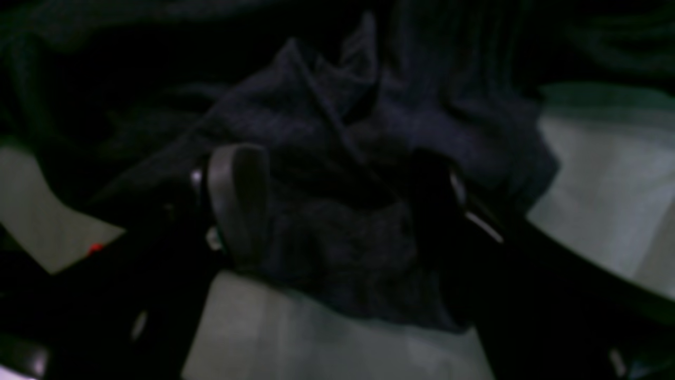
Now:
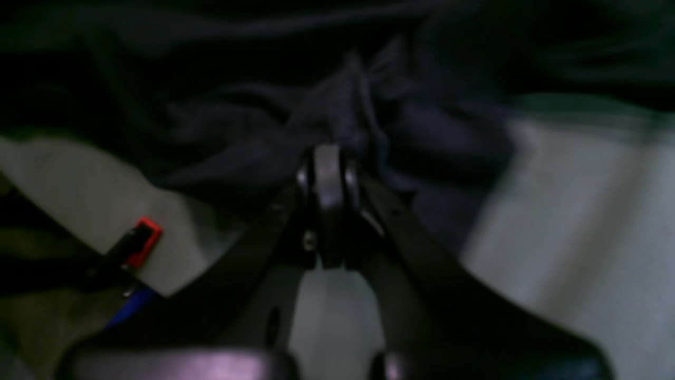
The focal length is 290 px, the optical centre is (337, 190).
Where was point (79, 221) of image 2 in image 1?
[39, 250]
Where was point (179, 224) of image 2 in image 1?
hidden
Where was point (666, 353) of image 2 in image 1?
out of view
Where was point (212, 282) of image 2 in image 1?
on the gripper
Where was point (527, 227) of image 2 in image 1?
hidden
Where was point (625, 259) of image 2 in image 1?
out of view
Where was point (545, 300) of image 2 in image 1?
hidden
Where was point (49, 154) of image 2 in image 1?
[6, 176]
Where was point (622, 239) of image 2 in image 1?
out of view
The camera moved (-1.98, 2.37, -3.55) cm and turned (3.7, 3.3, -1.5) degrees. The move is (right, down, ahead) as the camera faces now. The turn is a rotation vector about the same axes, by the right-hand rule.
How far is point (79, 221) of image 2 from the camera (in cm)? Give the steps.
Same point in image 1: (39, 250)
Lens distortion: small
Without the rotation = (39, 250) rotated by (-3.7, -3.3, 1.5) degrees = (-5, 266)
Shift in x = -5 − 79 = -84 px
Pixels from centre = -5 − 337 = -342 px
Depth = (focal length × move right − pixels from centre × move ahead) ÷ shift = (290 × (-1.98) − (-342) × (-3.55)) ÷ (-84) = (-574.2 − 1214.1) ÷ (-84) = -1788.3 ÷ (-84) = 21.3 cm
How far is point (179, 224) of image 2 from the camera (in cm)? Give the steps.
Same point in image 1: hidden, so can't triangulate
Depth ≈ 19.5 cm
